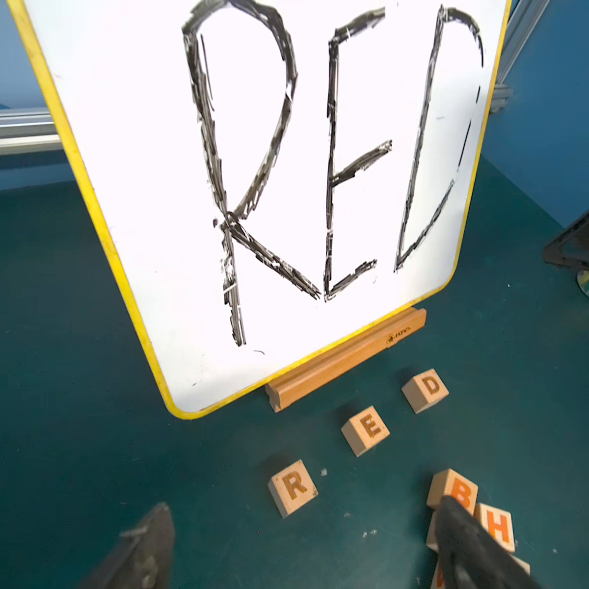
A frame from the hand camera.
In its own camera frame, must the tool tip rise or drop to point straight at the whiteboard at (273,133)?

up

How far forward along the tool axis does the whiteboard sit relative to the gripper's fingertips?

16.1 cm

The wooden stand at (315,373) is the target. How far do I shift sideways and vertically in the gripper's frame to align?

right by 1.2 cm, then down by 8.6 cm

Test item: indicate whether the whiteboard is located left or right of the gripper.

left

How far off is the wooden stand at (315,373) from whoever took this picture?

28.7 cm

